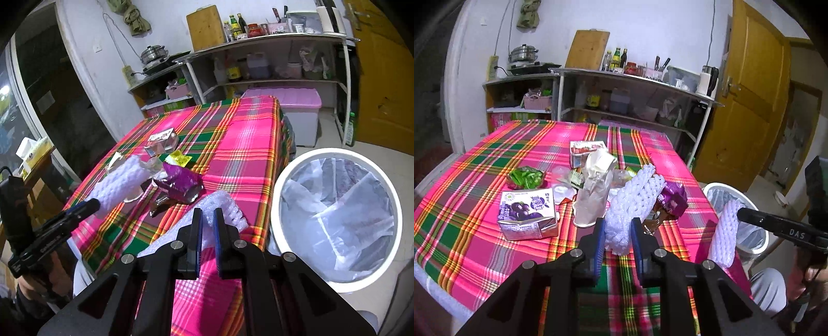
<question>distance from the green packet at column 525, row 177 to the point at column 707, row 188? A rough figure will do.</question>
<answer>roughly 0.40 m</answer>
<question>What's nearer the camera in this picture, the purple wrapper at column 673, row 199 or the grape drink carton at column 528, row 214?</question>
<answer>I'd say the grape drink carton.</answer>
<question>For this photo, is the green packet at column 525, row 177 or the crumpled paper bag at column 595, row 186 closer to the camera?</question>
<answer>That's the crumpled paper bag.</answer>
<question>How far away from the viewer does the point at column 521, row 285 sit? A rough figure will do.</question>
<answer>0.05 m.</answer>
<question>For this image, determine the depth of the point at column 550, row 192. A rough figure will do.</question>
<answer>Depth: 0.18 m.</answer>
<question>Tell me the distance from the viewpoint to the point at column 707, row 188. A rough figure will do.</question>
<answer>It's 0.37 m away.</answer>
<question>Report the depth value at the point at column 695, row 127. A rough figure will do.</question>
<answer>The point at column 695, row 127 sits about 1.15 m away.</answer>
<question>i need the depth for the point at column 581, row 204
A rough figure will do.</question>
<answer>Looks like 0.18 m.</answer>
